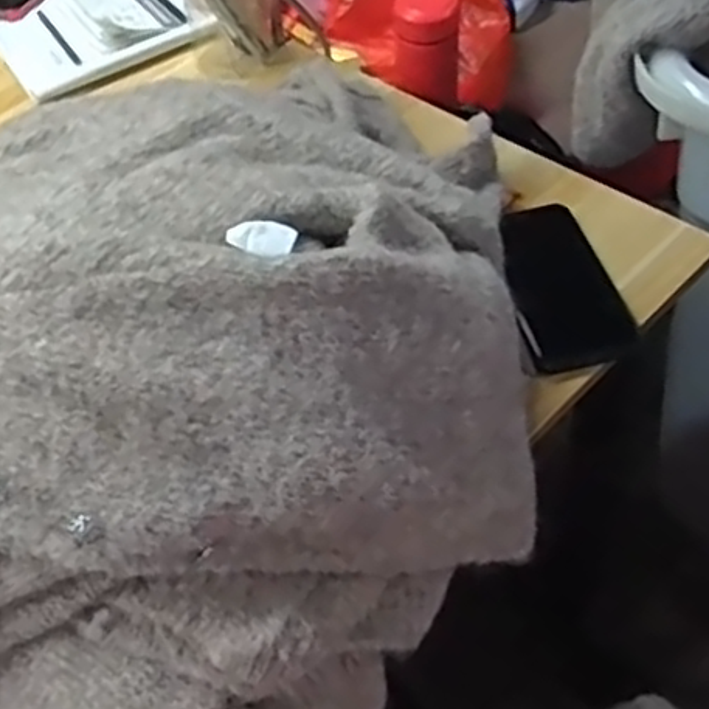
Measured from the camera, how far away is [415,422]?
0.506 meters

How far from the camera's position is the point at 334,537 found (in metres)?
0.495

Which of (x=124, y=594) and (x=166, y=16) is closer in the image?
(x=124, y=594)

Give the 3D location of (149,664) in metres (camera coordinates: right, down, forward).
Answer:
(-0.104, 0.157, 0.463)

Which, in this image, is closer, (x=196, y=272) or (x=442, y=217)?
(x=196, y=272)

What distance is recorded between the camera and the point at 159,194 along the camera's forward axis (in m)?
0.524

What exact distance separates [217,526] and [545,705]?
27.66 inches

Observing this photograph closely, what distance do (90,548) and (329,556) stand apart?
0.421 ft

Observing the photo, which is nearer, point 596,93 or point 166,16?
point 596,93

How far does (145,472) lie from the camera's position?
0.455 meters

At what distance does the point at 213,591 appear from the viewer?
0.476 metres

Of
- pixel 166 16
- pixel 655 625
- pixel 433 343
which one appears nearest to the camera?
pixel 433 343

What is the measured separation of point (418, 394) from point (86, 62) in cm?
60.5

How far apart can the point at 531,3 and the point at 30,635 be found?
1065 millimetres

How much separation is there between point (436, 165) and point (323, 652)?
39.1 centimetres

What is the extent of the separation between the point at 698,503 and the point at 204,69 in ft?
2.329

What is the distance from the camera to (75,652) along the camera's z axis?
470 mm

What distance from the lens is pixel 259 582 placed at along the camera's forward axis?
487 millimetres

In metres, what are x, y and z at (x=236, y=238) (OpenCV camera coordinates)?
(-0.066, -0.065, 0.511)

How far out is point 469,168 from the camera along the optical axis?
713 millimetres

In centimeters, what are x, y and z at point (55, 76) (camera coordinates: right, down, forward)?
(-30.6, -28.3, 92.0)

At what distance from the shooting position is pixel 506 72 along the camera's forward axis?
1.066 meters

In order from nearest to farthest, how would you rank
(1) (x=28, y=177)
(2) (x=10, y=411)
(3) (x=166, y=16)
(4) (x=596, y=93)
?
1. (2) (x=10, y=411)
2. (1) (x=28, y=177)
3. (4) (x=596, y=93)
4. (3) (x=166, y=16)
